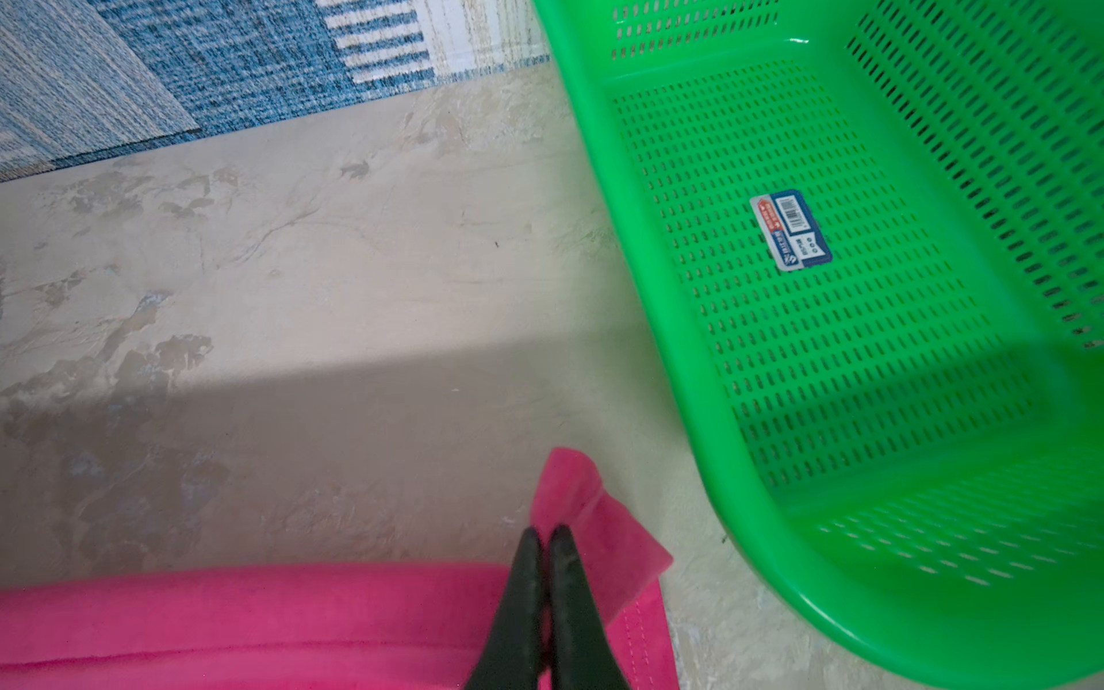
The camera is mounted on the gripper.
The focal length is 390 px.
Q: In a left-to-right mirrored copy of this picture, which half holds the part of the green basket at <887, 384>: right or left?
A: left
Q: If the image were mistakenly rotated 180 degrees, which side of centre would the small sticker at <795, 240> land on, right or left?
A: left
